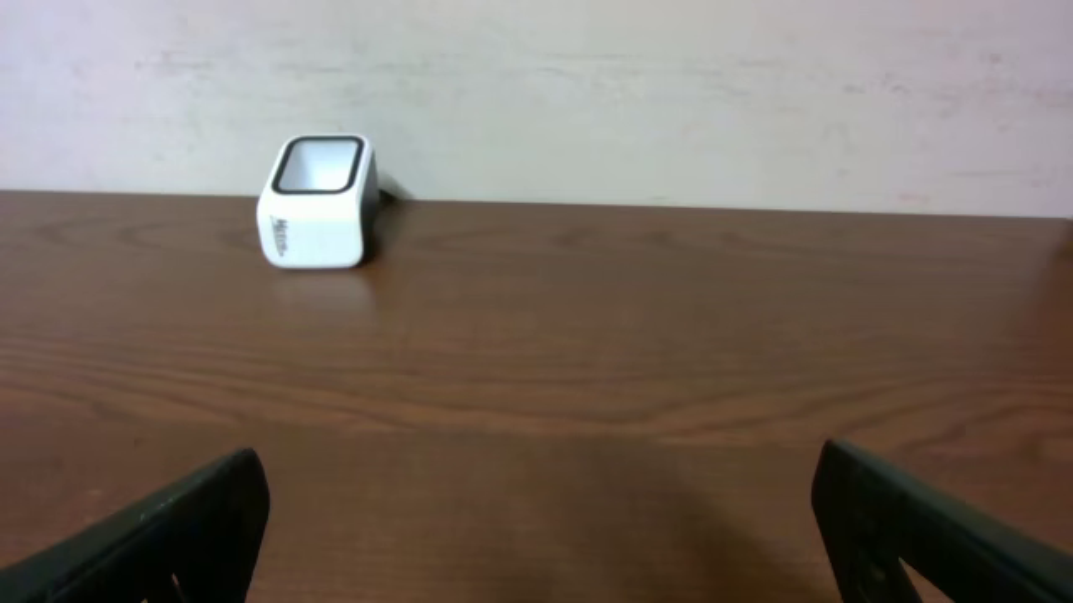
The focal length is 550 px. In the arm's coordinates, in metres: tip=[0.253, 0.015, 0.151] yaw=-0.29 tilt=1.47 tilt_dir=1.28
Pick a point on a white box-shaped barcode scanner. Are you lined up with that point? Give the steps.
White box-shaped barcode scanner: pixel (319, 203)
Where the gripper would land if lowered vertically: below the picture
Error right in the picture ≈ -0.178 m
Error up in the picture ≈ 0.361 m
Picture right, in the arm's axes = (cos(yaw), sin(yaw)) = (cos(-0.29), sin(-0.29)) = (0.958, -0.286)
Picture up, in the arm's axes = (-sin(yaw), cos(yaw)) = (0.286, 0.958)
Move = error right × picture right + error up × picture up = -0.178 × (0.958, -0.286) + 0.361 × (0.286, 0.958) = (-0.067, 0.397) m
Target = tip + move = (0.253, 0.015) + (-0.067, 0.397) = (0.186, 0.412) m
Length of the move = √((-0.067)² + 0.397²) = 0.403 m
Lined up (within 0.02 m)? 0.403 ≥ 0.02, so no
